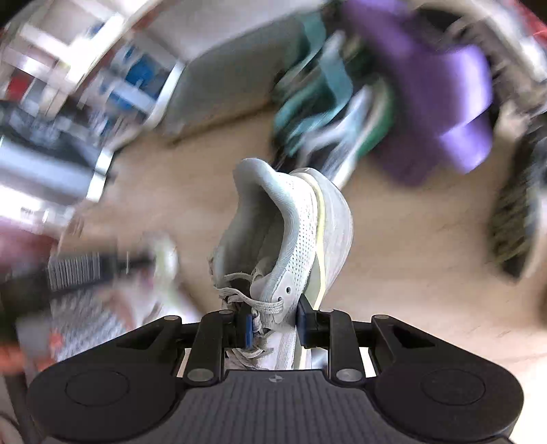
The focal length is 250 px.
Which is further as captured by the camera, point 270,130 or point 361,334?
point 270,130

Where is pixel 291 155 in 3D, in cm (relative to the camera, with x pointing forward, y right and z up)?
(31.6, 2.0, 10.3)

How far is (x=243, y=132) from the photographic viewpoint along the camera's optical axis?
50.3 cm

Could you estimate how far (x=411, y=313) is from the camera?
285 mm

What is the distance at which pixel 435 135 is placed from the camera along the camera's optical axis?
21.5 centimetres

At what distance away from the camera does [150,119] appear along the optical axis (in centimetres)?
53.3

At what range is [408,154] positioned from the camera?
0.277 metres

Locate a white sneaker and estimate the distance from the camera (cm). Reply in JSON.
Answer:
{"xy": [291, 232], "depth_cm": 10.9}

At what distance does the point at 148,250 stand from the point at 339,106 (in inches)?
16.35

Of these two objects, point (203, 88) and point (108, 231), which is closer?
point (203, 88)

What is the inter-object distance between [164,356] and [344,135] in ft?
0.907

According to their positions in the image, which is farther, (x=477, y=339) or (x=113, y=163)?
(x=113, y=163)

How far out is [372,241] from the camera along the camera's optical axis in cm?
33.3

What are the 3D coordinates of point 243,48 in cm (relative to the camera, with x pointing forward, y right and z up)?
(51.0, -8.1, 47.5)

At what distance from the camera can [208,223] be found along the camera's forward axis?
48.5cm

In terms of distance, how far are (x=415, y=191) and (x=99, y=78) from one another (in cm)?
66.9

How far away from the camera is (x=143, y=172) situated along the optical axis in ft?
2.208

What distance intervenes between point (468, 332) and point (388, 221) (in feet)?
0.635
